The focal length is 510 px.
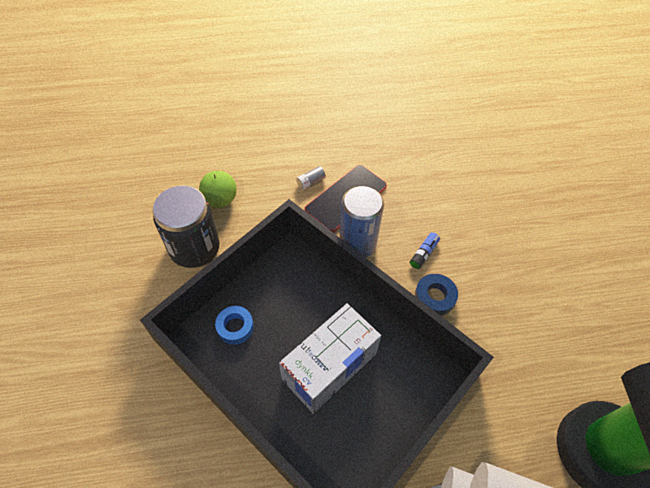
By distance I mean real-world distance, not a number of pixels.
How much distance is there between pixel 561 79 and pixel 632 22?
0.317 meters

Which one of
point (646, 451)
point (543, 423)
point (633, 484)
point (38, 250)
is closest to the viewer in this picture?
point (646, 451)

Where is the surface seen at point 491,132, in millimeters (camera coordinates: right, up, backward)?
(340, 229, -1039)

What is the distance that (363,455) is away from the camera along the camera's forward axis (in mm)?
696

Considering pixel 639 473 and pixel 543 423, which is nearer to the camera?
pixel 639 473

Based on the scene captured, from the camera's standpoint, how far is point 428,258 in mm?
873

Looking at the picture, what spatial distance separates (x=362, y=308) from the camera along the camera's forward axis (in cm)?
81.6

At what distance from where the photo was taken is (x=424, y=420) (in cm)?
72.3

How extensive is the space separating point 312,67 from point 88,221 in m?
0.581

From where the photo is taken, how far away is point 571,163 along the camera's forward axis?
99.7 centimetres

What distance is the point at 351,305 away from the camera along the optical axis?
819mm

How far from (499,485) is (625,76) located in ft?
3.569

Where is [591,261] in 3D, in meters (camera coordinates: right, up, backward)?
(0.459, -0.030, -0.875)

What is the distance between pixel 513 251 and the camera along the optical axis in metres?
0.883

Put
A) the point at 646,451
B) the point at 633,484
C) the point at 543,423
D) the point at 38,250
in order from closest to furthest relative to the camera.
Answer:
the point at 646,451 < the point at 633,484 < the point at 543,423 < the point at 38,250

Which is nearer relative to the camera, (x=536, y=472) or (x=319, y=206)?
(x=536, y=472)

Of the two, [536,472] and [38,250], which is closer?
[536,472]

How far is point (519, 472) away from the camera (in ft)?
2.266

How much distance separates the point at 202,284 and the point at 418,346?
1.132 feet

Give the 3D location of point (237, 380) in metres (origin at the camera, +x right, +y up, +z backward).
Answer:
(-0.129, -0.201, -0.750)

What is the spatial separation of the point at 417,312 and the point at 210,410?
33.2 cm

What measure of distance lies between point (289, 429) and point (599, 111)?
90.7cm

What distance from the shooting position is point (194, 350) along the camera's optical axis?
0.774 meters
